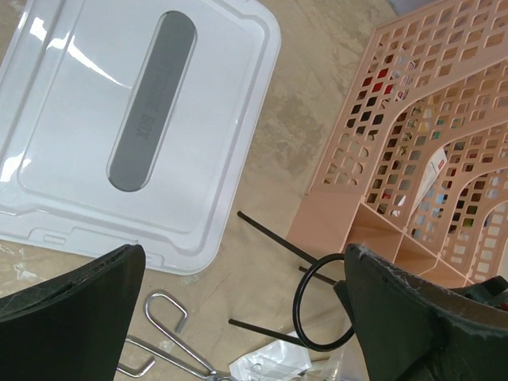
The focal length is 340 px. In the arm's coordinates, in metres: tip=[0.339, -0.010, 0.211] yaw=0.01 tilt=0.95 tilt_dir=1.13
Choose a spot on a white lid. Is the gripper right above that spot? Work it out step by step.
White lid: pixel (81, 136)
Where the gripper would land: (142, 219)
Offset right in the picture: about -0.048 m
Offset up in the picture: about 0.069 m
Picture right, in the arm's axes = (cos(yaw), sin(yaw)) = (cos(0.01), sin(0.01)) = (1.000, 0.010)
Picture up, in the arm's axes = (-sin(yaw), cos(yaw)) = (-0.010, 1.000)
Move = offset right * picture right + offset up * picture up = -0.048 * (1.000, 0.010) + 0.069 * (-0.010, 1.000) = (-0.049, 0.069) m
Goal = tip + move = (0.339, -0.010) + (-0.049, 0.069) = (0.290, 0.059) m
Distance to move = sqrt((-0.049)^2 + 0.069^2) = 0.085 m
Lined up (within 0.02 m)? 0.085 >= 0.02, so no
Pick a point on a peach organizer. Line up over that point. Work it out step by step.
Peach organizer: pixel (471, 86)
Where the gripper would land: (142, 219)
Offset right in the picture: about 0.350 m
Offset up in the picture: about 0.150 m
Picture right, in the arm's axes = (cos(yaw), sin(yaw)) = (cos(0.01), sin(0.01)) = (1.000, 0.010)
Picture up, in the arm's axes = (-sin(yaw), cos(yaw)) = (-0.010, 1.000)
Move = offset right * picture right + offset up * picture up = 0.350 * (1.000, 0.010) + 0.150 * (-0.010, 1.000) = (0.348, 0.153) m
Goal = tip + move = (0.339, -0.010) + (0.348, 0.153) = (0.687, 0.143) m
Distance to move = sqrt(0.348^2 + 0.153^2) = 0.380 m
Lined up before moving (within 0.02 m)? 0.380 >= 0.02, so no
